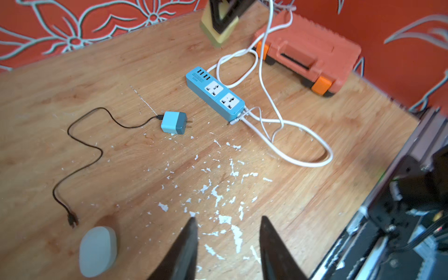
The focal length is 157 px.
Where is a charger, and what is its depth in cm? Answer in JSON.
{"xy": [173, 122], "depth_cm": 32.7}
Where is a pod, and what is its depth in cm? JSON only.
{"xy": [97, 249], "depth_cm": 22.8}
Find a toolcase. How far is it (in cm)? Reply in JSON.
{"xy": [308, 48], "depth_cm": 42.8}
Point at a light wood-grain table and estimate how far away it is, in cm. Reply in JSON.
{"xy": [121, 72], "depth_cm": 41.1}
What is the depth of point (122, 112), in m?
0.359
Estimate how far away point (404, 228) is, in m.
0.291
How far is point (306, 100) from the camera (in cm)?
42.0
